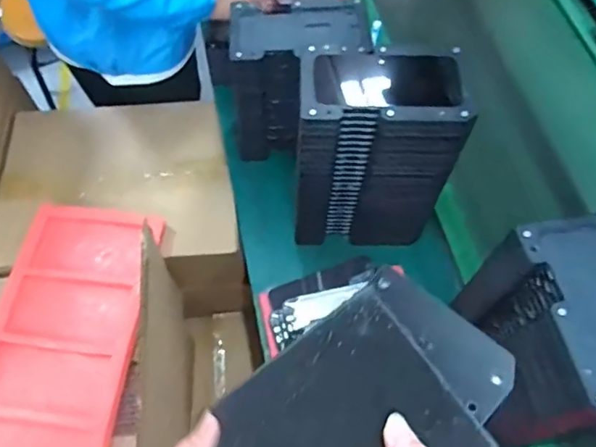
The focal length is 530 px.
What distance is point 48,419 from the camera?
0.701 m

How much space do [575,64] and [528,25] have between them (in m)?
0.120

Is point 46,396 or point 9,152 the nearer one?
point 46,396

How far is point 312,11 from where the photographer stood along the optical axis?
29.87 inches

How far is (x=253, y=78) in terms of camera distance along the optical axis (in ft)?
2.452

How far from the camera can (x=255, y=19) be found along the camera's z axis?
74.1 centimetres

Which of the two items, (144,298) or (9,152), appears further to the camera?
(9,152)

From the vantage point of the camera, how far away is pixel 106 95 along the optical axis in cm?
103.8

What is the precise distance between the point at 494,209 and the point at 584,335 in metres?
0.371

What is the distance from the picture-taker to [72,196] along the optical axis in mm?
916

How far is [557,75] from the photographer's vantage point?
104.6cm

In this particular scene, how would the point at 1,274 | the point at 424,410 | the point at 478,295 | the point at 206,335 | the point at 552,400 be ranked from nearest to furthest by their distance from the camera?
1. the point at 424,410
2. the point at 552,400
3. the point at 478,295
4. the point at 1,274
5. the point at 206,335

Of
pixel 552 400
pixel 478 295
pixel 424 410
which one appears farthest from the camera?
pixel 478 295

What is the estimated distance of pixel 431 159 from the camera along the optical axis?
633 millimetres

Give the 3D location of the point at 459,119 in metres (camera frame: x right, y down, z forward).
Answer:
(0.171, -0.110, 0.571)

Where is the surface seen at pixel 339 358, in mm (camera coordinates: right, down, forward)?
(27, 89, 345)

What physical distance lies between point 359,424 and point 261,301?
0.439 meters

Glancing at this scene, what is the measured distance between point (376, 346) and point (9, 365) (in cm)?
60.9

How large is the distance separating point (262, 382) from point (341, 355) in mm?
57

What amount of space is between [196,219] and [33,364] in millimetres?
355

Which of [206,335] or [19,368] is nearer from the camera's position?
[19,368]

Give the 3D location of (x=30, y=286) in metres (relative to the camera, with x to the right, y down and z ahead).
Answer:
(-0.406, 0.096, 0.786)

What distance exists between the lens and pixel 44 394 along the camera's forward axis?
71.0 centimetres
